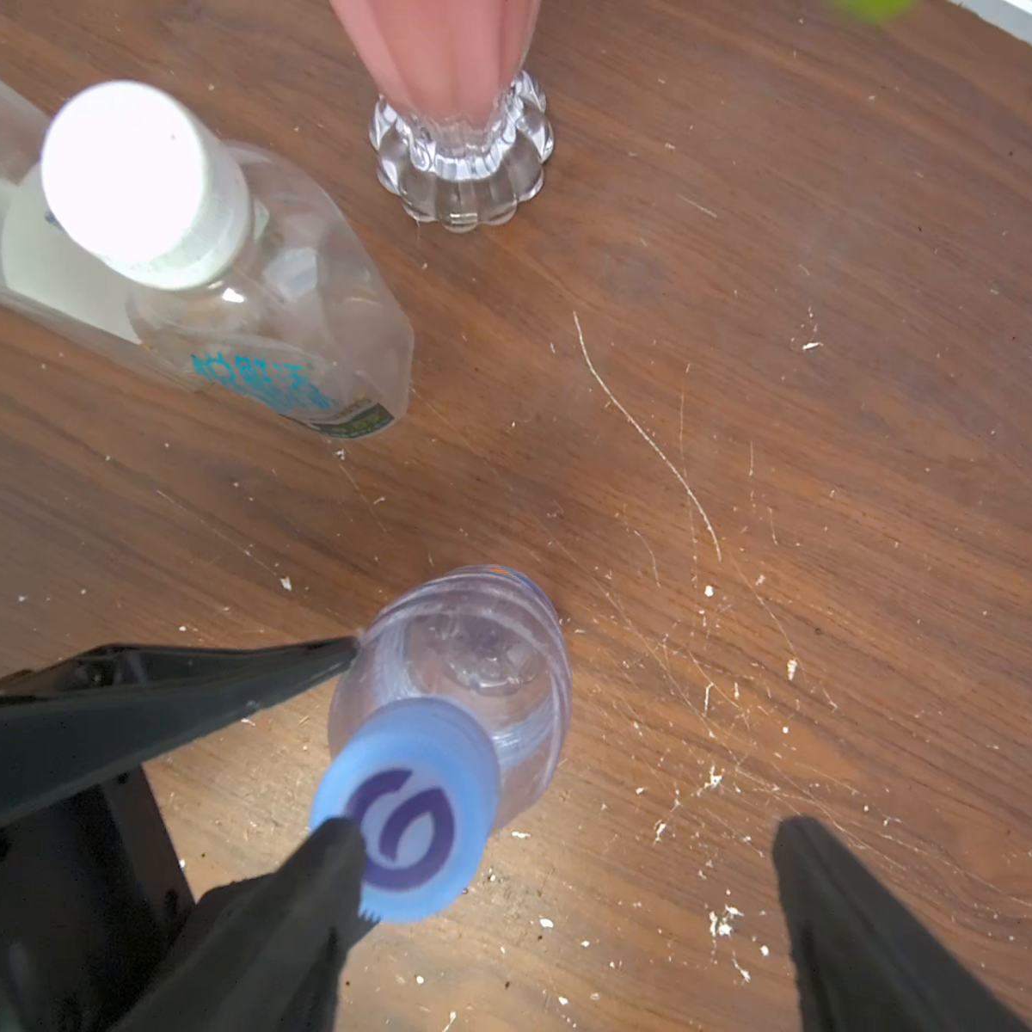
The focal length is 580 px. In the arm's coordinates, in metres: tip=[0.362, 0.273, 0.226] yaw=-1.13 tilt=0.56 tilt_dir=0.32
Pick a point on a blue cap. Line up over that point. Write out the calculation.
Blue cap: at (411, 779)
Going straight down, the gripper lands at: (517, 664)
Gap right in the picture: about -0.025 m
Gap up in the picture: about 0.006 m, ignoring height (the point only appears below the landing spot because of the viewpoint)
Picture right, in the arm's axes = (cos(yaw), sin(yaw)) = (cos(-1.13), sin(-1.13)) = (0.427, -0.904)
Picture up, in the arm's axes = (-sin(yaw), cos(yaw)) = (0.904, 0.427)
Move = gap right * picture right + gap up * picture up = -0.025 * (0.427, -0.904) + 0.006 * (0.904, 0.427) = (-0.005, 0.025) m
Target = tip + move = (0.362, 0.273) + (-0.005, 0.025) = (0.357, 0.298) m
Distance to move = sqrt((-0.005)^2 + 0.025^2) = 0.025 m
Already lined up (within 0.02 m)? 0.025 >= 0.02, so no
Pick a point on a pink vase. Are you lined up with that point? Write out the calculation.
Pink vase: at (457, 131)
Going straight down, the gripper lands at: (517, 664)
Gap right in the picture: about -0.032 m
Gap up in the picture: about 0.224 m
Picture right, in the arm's axes = (cos(yaw), sin(yaw)) = (cos(-1.13), sin(-1.13)) = (0.427, -0.904)
Picture up, in the arm's axes = (-sin(yaw), cos(yaw)) = (0.904, 0.427)
Move = gap right * picture right + gap up * picture up = -0.032 * (0.427, -0.904) + 0.224 * (0.904, 0.427) = (0.189, 0.125) m
Target = tip + move = (0.362, 0.273) + (0.189, 0.125) = (0.551, 0.398) m
Distance to move = sqrt(0.189^2 + 0.125^2) = 0.227 m
Lined up (within 0.02 m)? 0.227 >= 0.02, so no
